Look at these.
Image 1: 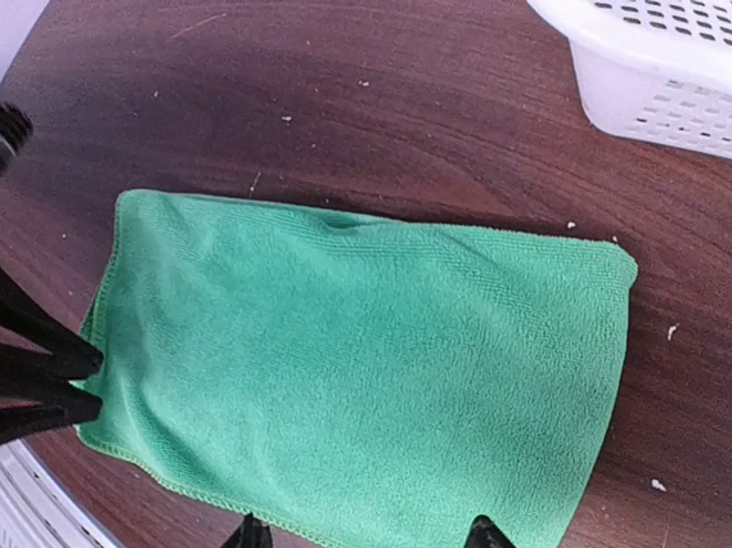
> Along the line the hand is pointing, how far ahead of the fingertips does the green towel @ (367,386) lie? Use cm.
9.0
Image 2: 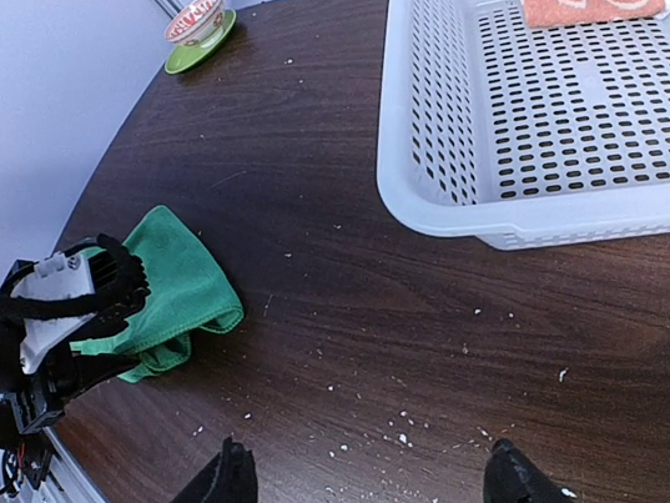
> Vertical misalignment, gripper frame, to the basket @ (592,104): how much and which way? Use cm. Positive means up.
6.9
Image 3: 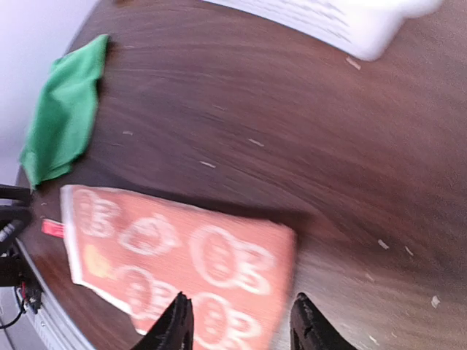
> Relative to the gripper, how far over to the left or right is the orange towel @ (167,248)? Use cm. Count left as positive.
6.2
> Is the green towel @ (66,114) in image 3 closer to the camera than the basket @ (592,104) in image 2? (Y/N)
N
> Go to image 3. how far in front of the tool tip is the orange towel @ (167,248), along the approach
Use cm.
9.6
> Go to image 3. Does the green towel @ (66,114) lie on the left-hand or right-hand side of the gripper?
left
